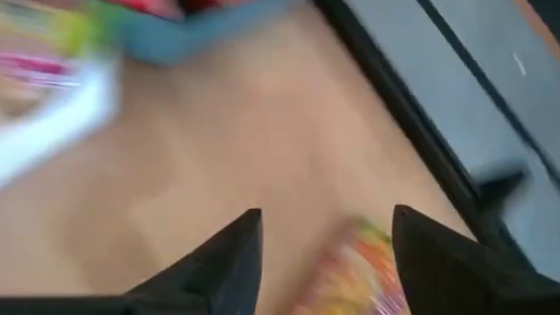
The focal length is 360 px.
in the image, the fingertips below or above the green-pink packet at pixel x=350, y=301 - Above.
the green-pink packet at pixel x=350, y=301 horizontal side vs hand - Right.
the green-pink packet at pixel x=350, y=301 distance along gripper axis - 9 cm.
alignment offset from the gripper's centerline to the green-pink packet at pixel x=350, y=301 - Right by 3 cm; down by 11 cm.
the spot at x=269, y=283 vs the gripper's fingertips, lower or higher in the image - Lower.
